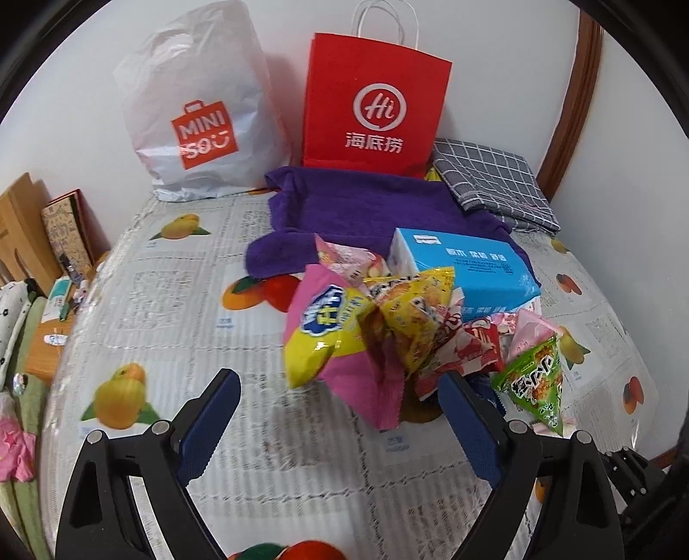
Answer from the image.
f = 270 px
Of the folded grey checked cloth located at 495,181 and the white MINISO bag located at 203,112, the one farther from the camera is the folded grey checked cloth.
Of the purple towel located at 366,203 and the fruit-print tablecloth located at 164,302, the one farther from the camera is the purple towel.
Of the red paper bag located at 375,104 and the blue tissue pack located at 465,267, the one farther from the camera is the red paper bag.
Of the point at 168,247 and the yellow triangular packet located at 414,310, the one farther from the camera is the point at 168,247.
Of the green packet located at 538,379 and the point at 362,510, the one farther from the camera is the green packet located at 538,379.
Of the point at 206,420 and the point at 439,287, the one farther from the camera is the point at 439,287.
